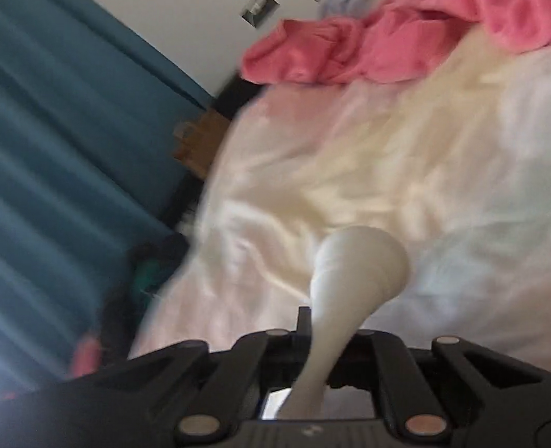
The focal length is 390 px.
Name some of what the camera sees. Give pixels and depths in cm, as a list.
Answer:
- pink blanket (464, 23): 33.3 cm
- white-sheeted bed (541, 189): 20.1 cm

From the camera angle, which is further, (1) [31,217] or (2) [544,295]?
(1) [31,217]

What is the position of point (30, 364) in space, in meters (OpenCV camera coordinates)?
(-1.048, 0.579, 1.323)

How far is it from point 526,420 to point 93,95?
1.905 m

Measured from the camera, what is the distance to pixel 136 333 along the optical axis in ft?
3.920

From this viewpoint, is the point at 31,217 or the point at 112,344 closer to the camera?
the point at 112,344

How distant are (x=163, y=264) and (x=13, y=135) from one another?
97.2 centimetres

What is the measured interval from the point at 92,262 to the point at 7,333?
50.8 centimetres

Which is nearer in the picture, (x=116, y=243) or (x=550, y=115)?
(x=550, y=115)

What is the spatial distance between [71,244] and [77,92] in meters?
0.691

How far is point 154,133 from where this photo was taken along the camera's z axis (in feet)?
5.703

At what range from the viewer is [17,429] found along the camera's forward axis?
49mm

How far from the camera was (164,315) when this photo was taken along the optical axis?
1.843 ft

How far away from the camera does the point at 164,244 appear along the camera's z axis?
4.232ft

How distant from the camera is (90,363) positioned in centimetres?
128.8

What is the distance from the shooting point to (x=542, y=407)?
0.168 ft

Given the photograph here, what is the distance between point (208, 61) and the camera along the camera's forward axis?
171.3cm

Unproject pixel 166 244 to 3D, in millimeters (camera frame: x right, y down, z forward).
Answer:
(-367, 68, 1277)
